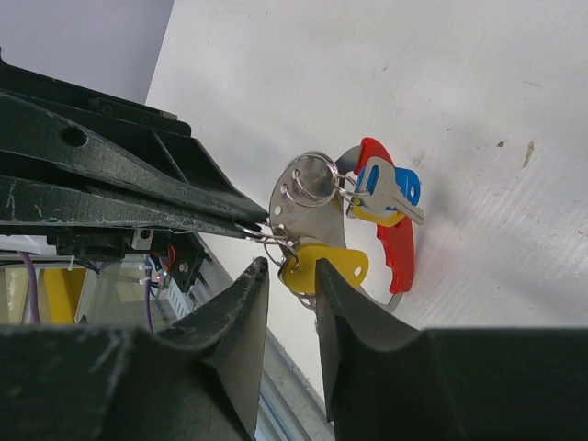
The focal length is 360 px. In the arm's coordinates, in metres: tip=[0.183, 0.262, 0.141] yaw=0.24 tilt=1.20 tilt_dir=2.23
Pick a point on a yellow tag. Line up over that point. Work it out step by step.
Yellow tag: pixel (352, 262)
Going straight down, the gripper lands at: (309, 265)
Gap right in the picture ≈ 0.000 m
Gap up in the picture ≈ 0.002 m
Picture right, in the arm's axes = (cos(yaw), sin(yaw)) = (cos(0.24), sin(0.24)) = (0.971, 0.238)
Picture up, in the arm's axes = (-sin(yaw), cos(yaw)) = (-0.238, 0.971)
Move = gap right · picture right + gap up · picture up = 0.000 · (0.971, 0.238) + 0.002 · (-0.238, 0.971) = (0.000, 0.002) m
New position = tip + move = (0.183, 0.262) + (0.000, 0.002) = (0.183, 0.264) m
Distance to move = √(0.000² + 0.002²) = 0.002 m
Lined up before the move (within 0.02 m)? 0.002 < 0.02, so yes
